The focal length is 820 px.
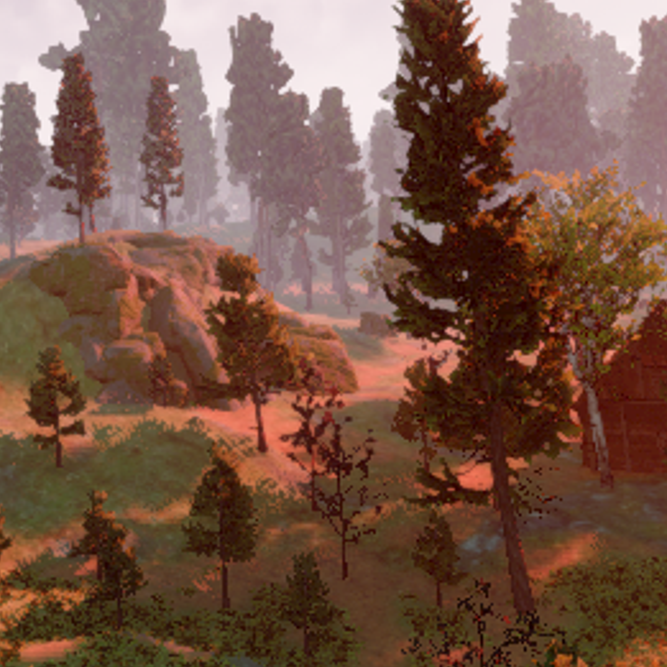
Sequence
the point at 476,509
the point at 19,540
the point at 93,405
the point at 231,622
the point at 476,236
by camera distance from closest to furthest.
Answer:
the point at 476,236 → the point at 231,622 → the point at 19,540 → the point at 476,509 → the point at 93,405

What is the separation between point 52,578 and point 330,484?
16736 mm

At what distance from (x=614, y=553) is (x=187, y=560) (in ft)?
60.0

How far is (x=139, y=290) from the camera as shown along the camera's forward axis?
61.9m

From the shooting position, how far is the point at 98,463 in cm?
4480

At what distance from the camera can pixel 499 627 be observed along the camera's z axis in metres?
34.7

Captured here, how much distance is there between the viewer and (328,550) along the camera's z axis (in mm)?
40858

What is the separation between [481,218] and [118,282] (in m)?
34.0

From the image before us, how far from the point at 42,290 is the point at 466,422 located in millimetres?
34903

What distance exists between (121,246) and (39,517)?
34.1 meters

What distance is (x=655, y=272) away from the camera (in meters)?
40.4

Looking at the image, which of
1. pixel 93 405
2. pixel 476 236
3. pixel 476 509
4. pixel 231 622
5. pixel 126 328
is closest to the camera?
pixel 476 236

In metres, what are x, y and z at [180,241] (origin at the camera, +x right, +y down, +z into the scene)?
(-13.99, -8.53, 71.80)

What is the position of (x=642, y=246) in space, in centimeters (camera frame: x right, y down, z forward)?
(1479, -465, 4168)

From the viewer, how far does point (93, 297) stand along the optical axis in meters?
56.5

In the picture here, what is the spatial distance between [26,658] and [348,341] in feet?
176

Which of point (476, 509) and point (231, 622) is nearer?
point (231, 622)

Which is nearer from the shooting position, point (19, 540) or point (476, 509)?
point (19, 540)

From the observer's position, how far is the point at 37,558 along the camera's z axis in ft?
123

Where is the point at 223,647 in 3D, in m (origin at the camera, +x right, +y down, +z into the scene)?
(-4.19, 10.77, 31.56)

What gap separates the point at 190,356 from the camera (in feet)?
192

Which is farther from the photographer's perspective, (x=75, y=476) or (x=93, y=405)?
(x=93, y=405)

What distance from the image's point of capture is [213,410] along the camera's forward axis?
57.4 meters
